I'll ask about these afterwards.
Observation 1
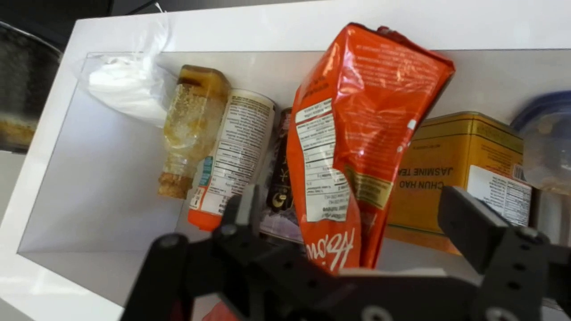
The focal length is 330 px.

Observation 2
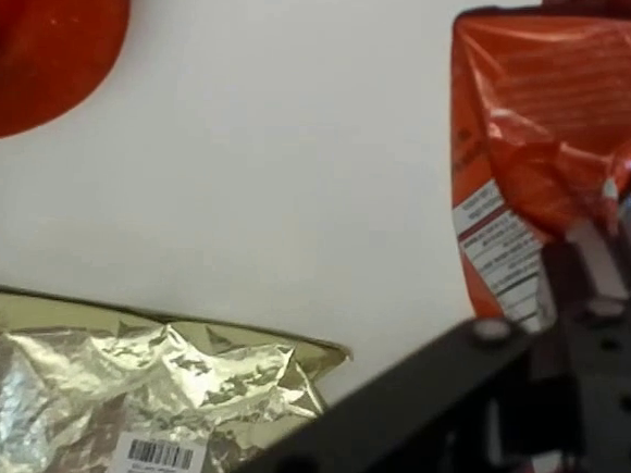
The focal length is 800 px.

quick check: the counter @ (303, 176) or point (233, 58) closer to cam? Point (233, 58)
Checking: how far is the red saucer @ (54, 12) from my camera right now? 321 mm
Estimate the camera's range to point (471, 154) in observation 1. 251 mm
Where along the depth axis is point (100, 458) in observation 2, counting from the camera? 582 mm
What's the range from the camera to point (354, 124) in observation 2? 387 mm
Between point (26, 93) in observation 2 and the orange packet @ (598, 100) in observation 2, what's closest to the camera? The orange packet @ (598, 100) in observation 2
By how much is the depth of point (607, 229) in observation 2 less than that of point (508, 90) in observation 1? 64 mm
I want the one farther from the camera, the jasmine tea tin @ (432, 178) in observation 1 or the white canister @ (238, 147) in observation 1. The white canister
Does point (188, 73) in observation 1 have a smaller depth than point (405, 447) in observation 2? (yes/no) No
